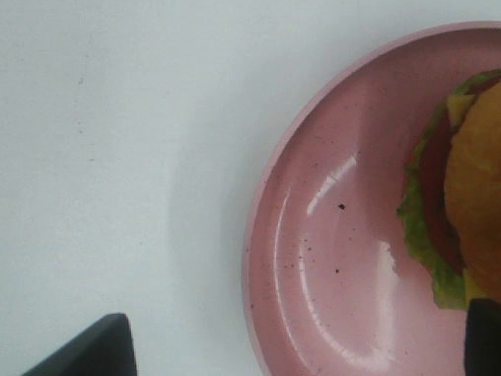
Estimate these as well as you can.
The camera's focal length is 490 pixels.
(1) How far is the pink plate located at (x=361, y=357) displaced sideways from the gripper fingers? No need to be exact.
Solution: Close to 3 cm to the right.
(2) How far must the end effector move forward until its tips are level with the pink plate located at (x=361, y=357)? No need to be exact.
Solution: About 9 cm.
